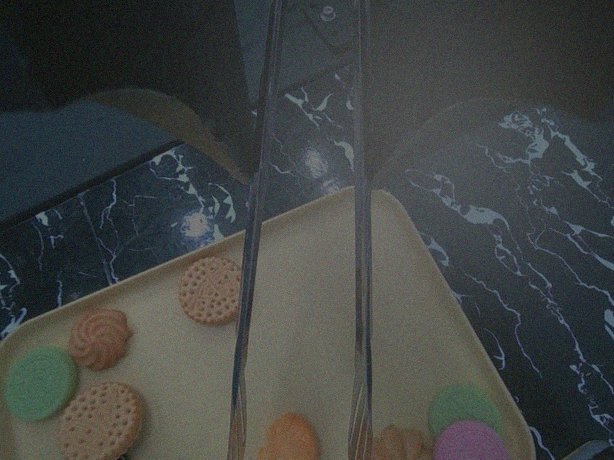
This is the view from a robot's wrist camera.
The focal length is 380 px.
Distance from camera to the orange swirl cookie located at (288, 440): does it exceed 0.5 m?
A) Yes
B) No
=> B) No
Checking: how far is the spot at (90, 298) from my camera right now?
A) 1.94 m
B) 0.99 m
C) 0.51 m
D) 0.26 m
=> D) 0.26 m
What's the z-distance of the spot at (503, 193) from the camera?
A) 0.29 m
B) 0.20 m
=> A) 0.29 m
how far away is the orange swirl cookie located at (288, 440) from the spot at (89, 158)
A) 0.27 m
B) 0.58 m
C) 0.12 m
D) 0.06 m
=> A) 0.27 m
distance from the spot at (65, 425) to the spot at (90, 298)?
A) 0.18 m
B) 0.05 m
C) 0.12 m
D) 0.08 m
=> D) 0.08 m
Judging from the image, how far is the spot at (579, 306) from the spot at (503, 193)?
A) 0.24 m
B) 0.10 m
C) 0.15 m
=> B) 0.10 m
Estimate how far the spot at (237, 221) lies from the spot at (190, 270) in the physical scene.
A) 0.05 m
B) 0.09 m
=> A) 0.05 m
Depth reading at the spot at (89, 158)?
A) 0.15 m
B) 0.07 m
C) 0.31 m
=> C) 0.31 m
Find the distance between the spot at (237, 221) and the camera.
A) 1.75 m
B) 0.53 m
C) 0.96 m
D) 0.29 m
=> D) 0.29 m
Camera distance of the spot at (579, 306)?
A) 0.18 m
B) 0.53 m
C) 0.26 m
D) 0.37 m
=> C) 0.26 m
